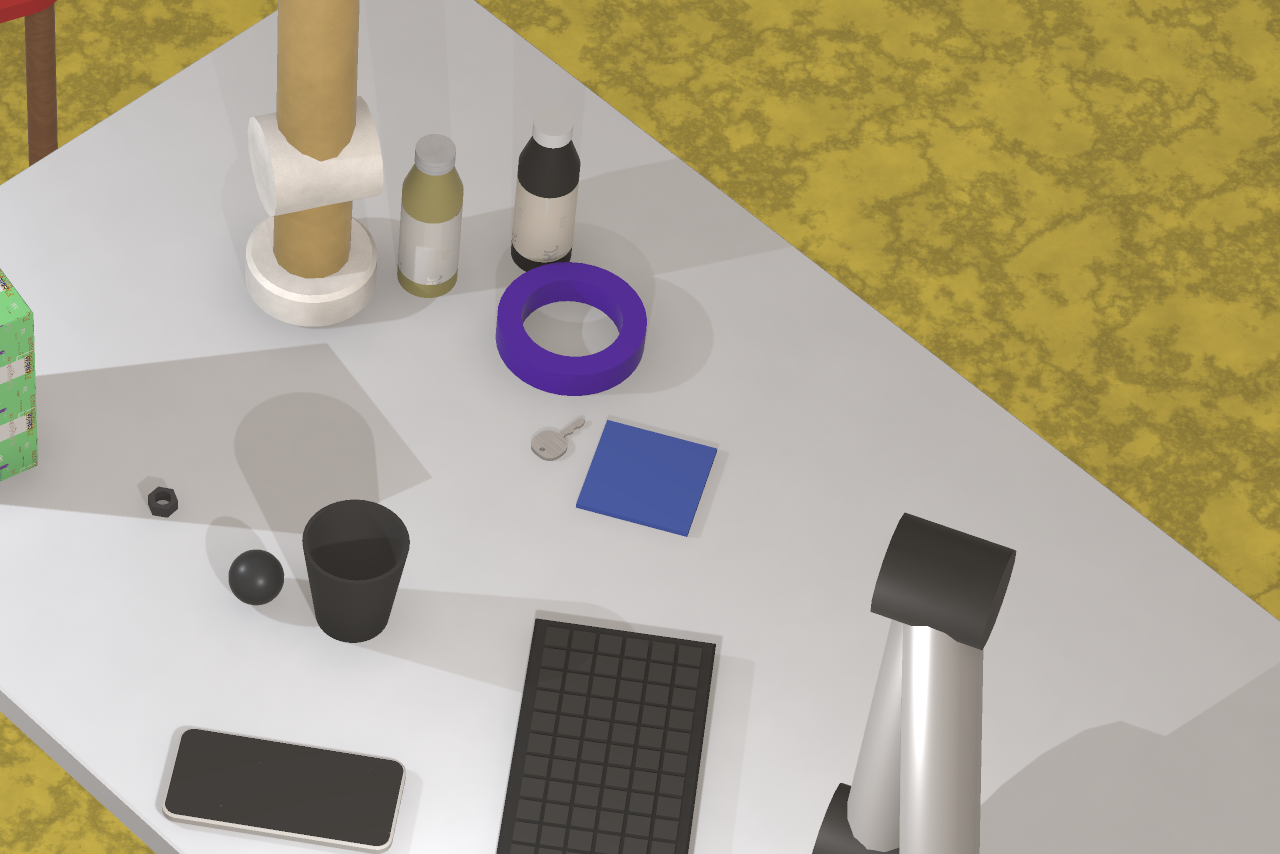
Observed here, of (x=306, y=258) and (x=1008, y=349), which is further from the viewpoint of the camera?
(x=1008, y=349)

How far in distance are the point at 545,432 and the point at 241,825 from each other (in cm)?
42.1

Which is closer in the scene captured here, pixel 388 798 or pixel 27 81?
pixel 388 798

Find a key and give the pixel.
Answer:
(553, 442)

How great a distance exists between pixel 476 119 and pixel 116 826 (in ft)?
3.032

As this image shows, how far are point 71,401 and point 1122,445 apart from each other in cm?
150.7

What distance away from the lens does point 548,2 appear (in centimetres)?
500.4

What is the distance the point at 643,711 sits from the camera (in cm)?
329.8

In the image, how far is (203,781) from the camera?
3.241 meters

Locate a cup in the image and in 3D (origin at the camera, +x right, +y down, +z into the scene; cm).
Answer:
[354,567], at (-20.4, 10.0, 335.5)

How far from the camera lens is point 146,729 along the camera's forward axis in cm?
327.5

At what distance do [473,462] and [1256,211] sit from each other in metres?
1.646

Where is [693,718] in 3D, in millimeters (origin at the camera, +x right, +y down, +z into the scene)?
(38, 205, 3302)

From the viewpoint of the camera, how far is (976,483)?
3.478 meters

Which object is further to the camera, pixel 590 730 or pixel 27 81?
pixel 27 81

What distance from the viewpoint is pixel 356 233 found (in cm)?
354.2

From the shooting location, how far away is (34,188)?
359.2 cm

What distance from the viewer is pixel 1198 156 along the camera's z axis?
194.26 inches

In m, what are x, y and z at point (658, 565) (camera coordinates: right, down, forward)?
(0.013, 0.100, 3.405)
